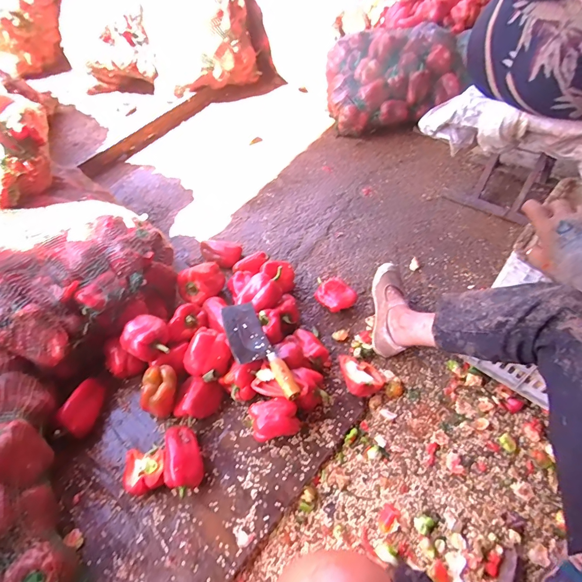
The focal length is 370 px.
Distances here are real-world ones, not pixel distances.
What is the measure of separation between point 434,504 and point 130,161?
1.538 metres

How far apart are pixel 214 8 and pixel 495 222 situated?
1368mm

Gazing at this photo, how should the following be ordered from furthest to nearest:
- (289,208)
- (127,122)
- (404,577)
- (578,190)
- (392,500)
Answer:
(127,122), (289,208), (578,190), (392,500), (404,577)

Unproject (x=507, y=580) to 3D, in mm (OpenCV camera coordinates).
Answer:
(344, 462, 585)

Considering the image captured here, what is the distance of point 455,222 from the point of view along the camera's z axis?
46.06 inches

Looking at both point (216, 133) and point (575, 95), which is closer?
point (575, 95)

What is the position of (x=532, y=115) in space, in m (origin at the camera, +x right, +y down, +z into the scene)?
(0.608, -0.443, 0.925)

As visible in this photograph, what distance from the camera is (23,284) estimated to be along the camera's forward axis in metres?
0.762

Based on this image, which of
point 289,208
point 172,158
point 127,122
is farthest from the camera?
point 127,122

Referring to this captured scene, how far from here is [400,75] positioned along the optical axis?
1.329 meters

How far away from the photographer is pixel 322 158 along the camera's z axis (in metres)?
1.458

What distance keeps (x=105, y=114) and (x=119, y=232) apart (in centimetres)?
123.9

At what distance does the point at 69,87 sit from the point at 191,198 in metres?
1.212

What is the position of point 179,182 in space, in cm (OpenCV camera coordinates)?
(-41.1, -40.1, 136.1)

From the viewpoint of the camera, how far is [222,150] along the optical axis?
1.512m

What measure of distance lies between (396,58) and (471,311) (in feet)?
3.793

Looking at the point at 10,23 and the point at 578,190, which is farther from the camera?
the point at 10,23

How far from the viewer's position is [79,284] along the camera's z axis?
789mm

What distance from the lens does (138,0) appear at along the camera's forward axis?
5.204ft

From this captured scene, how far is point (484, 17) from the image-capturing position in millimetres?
919

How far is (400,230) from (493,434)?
0.637 meters

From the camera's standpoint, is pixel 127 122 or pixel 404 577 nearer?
pixel 404 577

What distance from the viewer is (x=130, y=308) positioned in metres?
0.844
